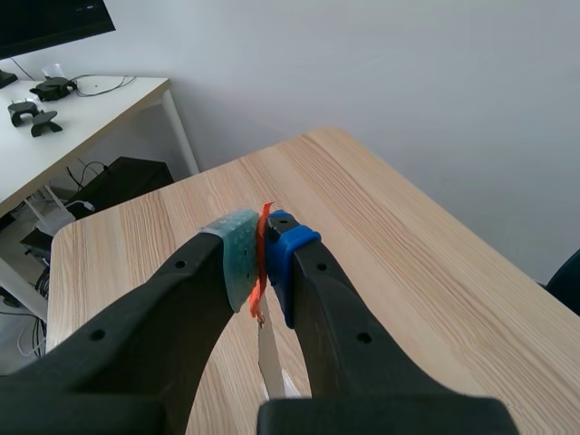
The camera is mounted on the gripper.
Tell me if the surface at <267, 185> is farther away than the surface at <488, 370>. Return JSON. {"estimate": true}
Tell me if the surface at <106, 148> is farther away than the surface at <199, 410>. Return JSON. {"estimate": true}
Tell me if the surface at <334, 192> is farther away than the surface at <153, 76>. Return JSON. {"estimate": false}
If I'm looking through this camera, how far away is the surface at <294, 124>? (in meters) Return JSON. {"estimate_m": 1.106}
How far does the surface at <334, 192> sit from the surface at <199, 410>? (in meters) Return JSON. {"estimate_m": 0.393}
